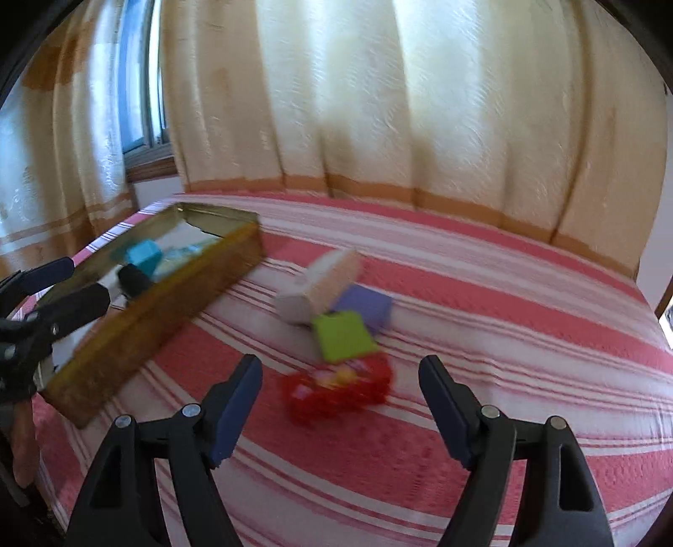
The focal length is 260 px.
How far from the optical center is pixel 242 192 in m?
0.509

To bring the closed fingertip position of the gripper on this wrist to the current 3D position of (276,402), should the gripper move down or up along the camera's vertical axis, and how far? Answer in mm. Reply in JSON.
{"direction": "down", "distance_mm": 36}

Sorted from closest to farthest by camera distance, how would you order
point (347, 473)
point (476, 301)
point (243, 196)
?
point (347, 473) < point (476, 301) < point (243, 196)

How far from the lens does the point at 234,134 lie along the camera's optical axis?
0.426 metres

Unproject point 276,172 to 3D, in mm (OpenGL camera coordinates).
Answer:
(-123, 229, -458)

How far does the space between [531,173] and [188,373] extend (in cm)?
49.5

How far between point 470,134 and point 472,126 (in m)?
0.014

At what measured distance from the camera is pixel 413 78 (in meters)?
0.279

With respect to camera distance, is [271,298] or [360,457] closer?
[360,457]

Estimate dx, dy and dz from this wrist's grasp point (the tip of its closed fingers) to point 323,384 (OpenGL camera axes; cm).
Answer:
(-1.0, -1.4, -0.3)

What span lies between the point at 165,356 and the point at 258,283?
11.8cm

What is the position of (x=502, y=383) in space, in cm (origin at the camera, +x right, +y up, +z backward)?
(12.1, -7.0, -15.6)

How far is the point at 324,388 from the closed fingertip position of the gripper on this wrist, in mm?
18

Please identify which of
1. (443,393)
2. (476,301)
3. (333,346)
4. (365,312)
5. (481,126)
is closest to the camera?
(443,393)

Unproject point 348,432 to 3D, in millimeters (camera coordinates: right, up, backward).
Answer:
(6, -85, -138)

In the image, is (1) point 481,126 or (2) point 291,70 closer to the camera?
(1) point 481,126

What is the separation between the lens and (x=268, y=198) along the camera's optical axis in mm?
464

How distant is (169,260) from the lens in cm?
23.3

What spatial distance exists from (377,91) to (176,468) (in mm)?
426

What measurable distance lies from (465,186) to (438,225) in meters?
0.082

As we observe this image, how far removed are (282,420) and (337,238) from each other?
238 millimetres

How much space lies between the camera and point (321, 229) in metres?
0.347

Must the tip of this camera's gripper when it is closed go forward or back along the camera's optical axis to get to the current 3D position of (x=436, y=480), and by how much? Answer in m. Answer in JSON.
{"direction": "back", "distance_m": 0.020}

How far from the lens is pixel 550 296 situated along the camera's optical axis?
23.1 cm

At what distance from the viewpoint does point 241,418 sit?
81 millimetres

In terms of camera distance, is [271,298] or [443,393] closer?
[443,393]

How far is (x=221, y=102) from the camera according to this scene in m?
0.379
